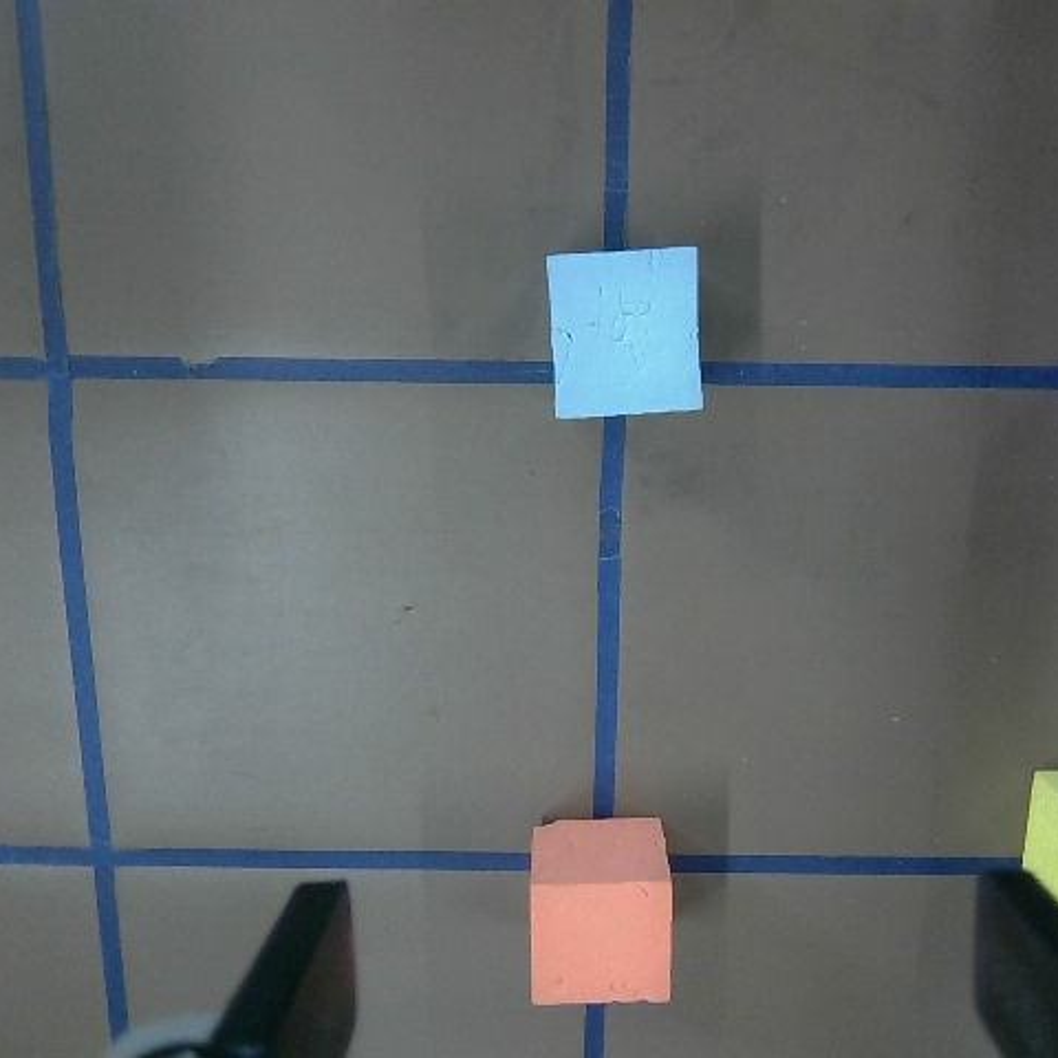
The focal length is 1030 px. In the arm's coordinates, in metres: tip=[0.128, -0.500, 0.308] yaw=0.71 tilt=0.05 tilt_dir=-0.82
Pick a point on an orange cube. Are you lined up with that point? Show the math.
Orange cube: at (602, 909)
Where the gripper would land: (608, 548)
Error right in the picture: about -0.006 m
Error up in the picture: about -0.148 m
Picture right, in the arm's axes = (cos(yaw), sin(yaw)) = (cos(0.71), sin(0.71)) = (0.758, 0.652)
Picture up, in the arm's axes = (-sin(yaw), cos(yaw)) = (-0.652, 0.758)
Move = error right * picture right + error up * picture up = -0.006 * (0.758, 0.652) + (-0.148) * (-0.652, 0.758) = (0.092, -0.116) m
Target = tip + move = (0.128, -0.500) + (0.092, -0.116) = (0.220, -0.616) m
Distance to move = sqrt(0.092^2 + (-0.116)^2) = 0.148 m
Lined up (within 0.02 m)? 0.148 >= 0.02, so no
